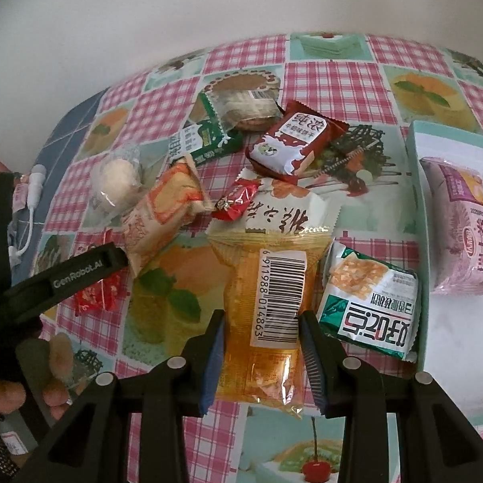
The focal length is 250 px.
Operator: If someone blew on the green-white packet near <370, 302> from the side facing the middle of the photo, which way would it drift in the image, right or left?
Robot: right
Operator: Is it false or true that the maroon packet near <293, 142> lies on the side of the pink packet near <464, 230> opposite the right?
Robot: true
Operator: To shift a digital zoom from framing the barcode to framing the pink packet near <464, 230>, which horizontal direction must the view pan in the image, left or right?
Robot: right
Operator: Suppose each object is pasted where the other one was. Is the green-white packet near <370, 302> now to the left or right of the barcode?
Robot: left
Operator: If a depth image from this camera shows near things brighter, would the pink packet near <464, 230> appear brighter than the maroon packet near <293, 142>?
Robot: yes
